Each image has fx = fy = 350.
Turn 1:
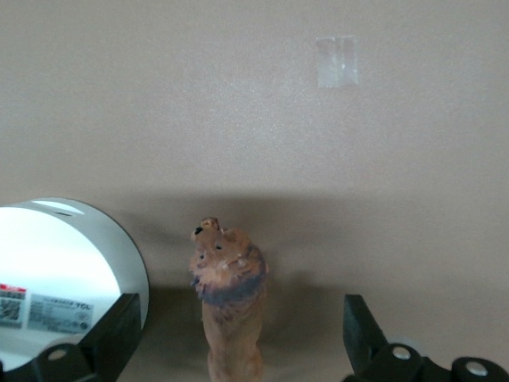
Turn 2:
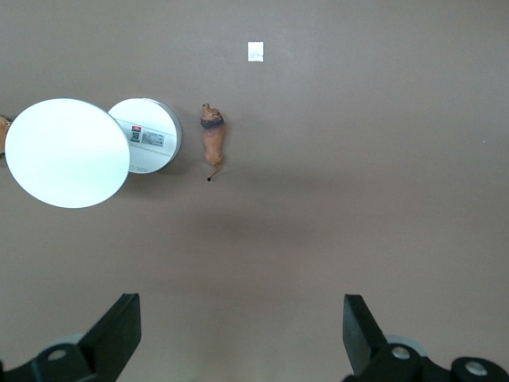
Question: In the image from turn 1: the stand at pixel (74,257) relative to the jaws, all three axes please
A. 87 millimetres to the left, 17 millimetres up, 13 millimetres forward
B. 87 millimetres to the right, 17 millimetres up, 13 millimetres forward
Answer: A

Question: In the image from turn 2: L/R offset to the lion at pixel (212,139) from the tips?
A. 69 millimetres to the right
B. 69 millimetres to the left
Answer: B

